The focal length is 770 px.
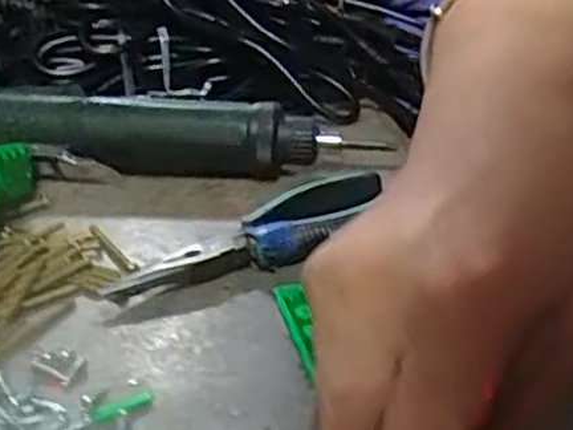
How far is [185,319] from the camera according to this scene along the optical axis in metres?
0.326

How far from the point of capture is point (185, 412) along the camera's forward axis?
0.904ft

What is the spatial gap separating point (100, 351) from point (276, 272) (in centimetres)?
8.9

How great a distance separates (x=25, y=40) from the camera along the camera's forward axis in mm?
554

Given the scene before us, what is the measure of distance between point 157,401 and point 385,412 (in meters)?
0.132

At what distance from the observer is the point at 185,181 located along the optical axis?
1.492 ft

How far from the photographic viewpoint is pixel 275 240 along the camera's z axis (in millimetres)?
358

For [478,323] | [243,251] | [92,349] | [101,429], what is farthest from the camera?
[243,251]

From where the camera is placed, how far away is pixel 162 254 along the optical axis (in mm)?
379

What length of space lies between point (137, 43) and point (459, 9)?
307 mm

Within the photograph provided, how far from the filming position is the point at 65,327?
1.066 ft

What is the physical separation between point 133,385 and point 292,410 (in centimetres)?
6.2

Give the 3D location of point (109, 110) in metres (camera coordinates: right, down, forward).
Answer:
(-0.104, -0.061, 0.452)

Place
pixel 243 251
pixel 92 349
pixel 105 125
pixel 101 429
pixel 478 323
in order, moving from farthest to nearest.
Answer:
1. pixel 105 125
2. pixel 243 251
3. pixel 92 349
4. pixel 101 429
5. pixel 478 323

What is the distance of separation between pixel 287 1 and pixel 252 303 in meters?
0.292

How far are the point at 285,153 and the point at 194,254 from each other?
0.109 metres

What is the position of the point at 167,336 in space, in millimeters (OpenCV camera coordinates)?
(-49, 50, 317)

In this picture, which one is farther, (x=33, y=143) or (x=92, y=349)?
(x=33, y=143)

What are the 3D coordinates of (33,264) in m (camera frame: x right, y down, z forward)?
(-0.117, 0.023, 0.357)

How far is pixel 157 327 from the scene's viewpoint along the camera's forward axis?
0.322m

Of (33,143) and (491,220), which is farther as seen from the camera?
(33,143)

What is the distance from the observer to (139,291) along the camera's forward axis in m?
0.343

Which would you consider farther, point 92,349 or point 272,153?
point 272,153
